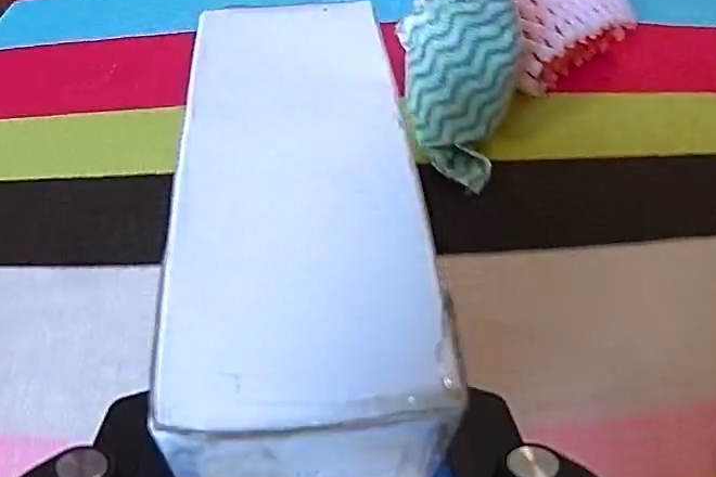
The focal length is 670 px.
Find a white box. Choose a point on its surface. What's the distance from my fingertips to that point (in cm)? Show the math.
Where the fingertips would meet: at (309, 350), depth ≈ 13.1 cm
White box: at (302, 245), depth ≈ 9.0 cm
Ahead = object depth - fingertip depth = 9.0 - 13.1 = -4.1 cm
Right of the fingertips ≈ -0.1 cm
Down from the fingertips ≈ -2.5 cm
Total distance = sqrt(ahead^2 + right^2 + down^2) = sqrt((-4.1)^2 + (-0.1)^2 + (-2.5)^2) = 4.8 cm
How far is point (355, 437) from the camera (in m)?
0.07
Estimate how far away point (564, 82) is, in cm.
27.2
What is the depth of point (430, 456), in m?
0.08
